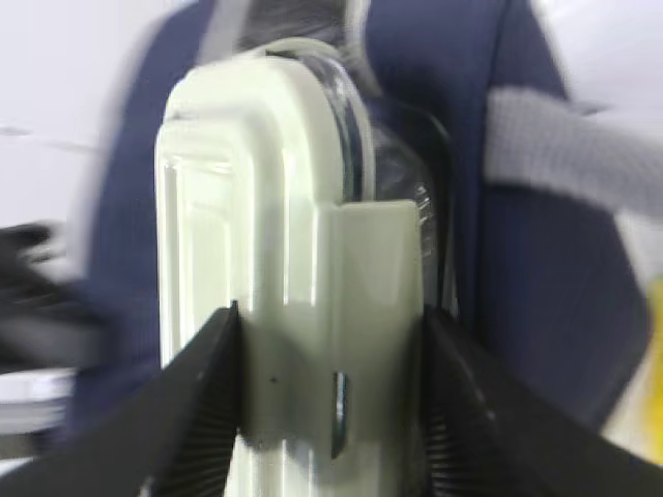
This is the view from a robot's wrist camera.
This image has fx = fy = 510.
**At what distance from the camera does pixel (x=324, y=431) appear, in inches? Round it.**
Approx. 4 inches

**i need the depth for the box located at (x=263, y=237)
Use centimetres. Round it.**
Approx. 10 centimetres

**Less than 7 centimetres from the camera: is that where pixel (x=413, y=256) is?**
No

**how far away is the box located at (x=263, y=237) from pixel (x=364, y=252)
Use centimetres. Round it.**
Approx. 2 centimetres

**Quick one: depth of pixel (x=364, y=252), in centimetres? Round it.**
Approx. 10 centimetres

